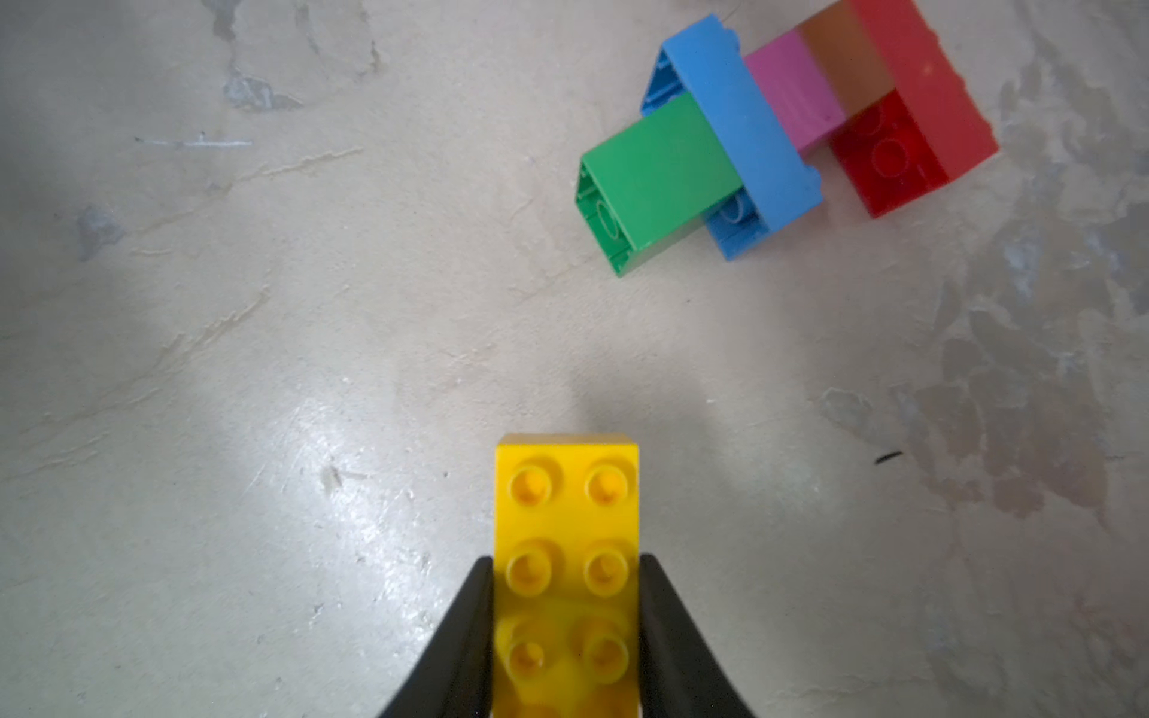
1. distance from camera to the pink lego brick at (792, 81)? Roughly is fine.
Around 5 in
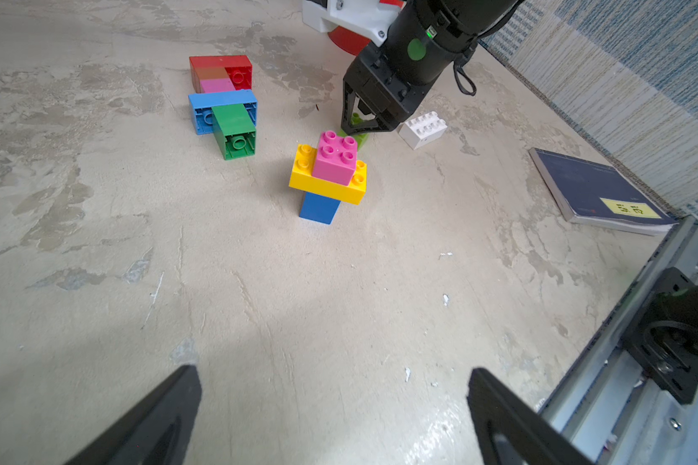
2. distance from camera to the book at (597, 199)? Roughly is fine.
Around 16 in
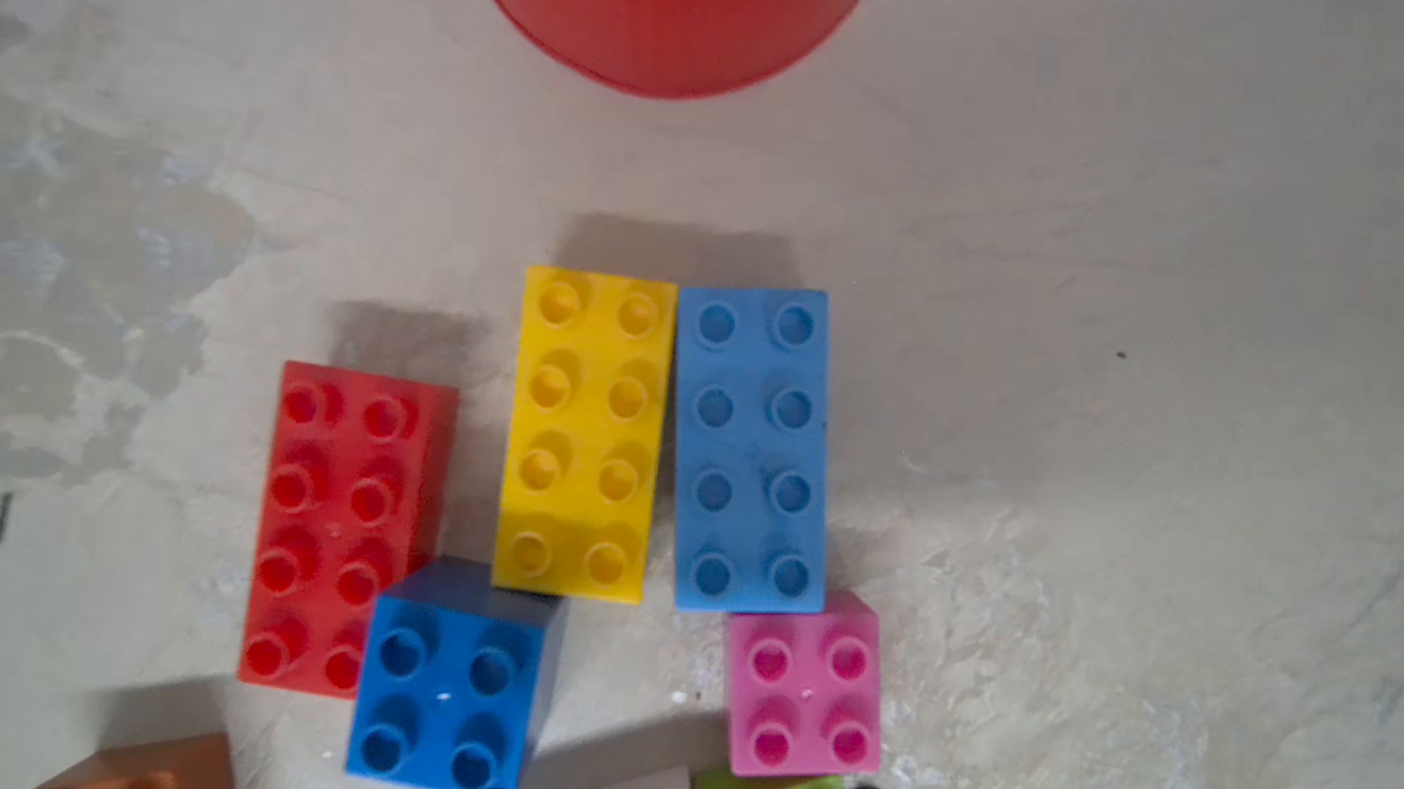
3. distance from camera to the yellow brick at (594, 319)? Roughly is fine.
Around 6 in
